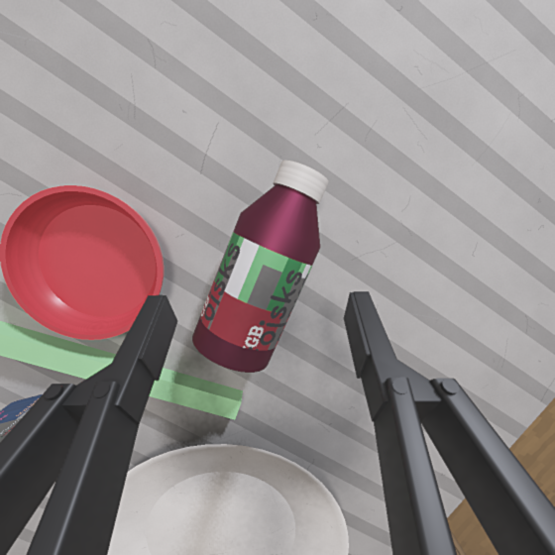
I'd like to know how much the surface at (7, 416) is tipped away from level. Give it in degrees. ~90°
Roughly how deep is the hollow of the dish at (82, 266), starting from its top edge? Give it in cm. ~1.6 cm
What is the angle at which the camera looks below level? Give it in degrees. ~79°
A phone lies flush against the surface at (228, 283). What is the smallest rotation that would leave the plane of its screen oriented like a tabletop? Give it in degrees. ~40°
